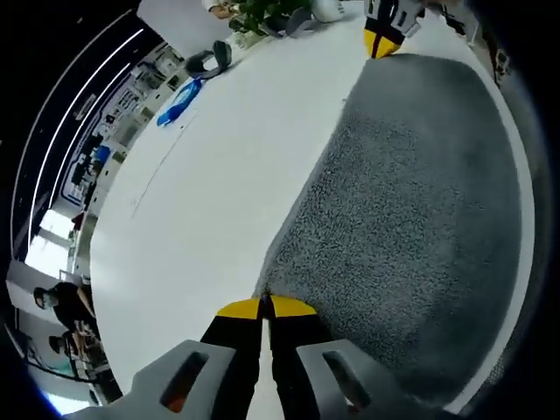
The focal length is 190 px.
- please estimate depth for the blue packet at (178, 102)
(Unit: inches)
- Looking through the camera, the blue packet at (178, 102) is about 16.7 inches away.
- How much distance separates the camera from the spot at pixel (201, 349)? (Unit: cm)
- The spot at pixel (201, 349) appears at a camera distance of 5.2 centimetres.
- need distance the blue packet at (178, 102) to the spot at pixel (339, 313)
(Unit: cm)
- The direct distance between the blue packet at (178, 102) and the spot at pixel (339, 313) works out to 60.0 centimetres.
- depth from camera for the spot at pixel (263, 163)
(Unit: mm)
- From the viewpoint of this photo, the spot at pixel (263, 163) is 182 millimetres away.
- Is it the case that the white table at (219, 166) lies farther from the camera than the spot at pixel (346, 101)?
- yes
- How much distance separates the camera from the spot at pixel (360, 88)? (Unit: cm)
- The camera is separated from the spot at pixel (360, 88) by 15.1 centimetres.
